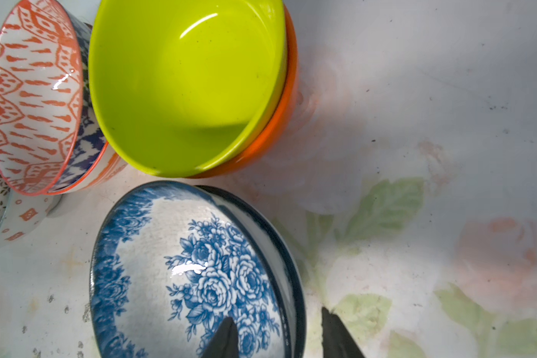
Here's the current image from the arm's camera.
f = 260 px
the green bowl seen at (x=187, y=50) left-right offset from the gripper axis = Left 5.5 cm
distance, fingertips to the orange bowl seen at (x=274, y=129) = 8.1 cm
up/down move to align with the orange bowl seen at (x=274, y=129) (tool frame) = Up 5.0 cm
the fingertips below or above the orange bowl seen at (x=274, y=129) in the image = Below
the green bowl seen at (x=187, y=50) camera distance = 16.0 cm
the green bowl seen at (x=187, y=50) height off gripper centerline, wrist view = Up 8.3 cm
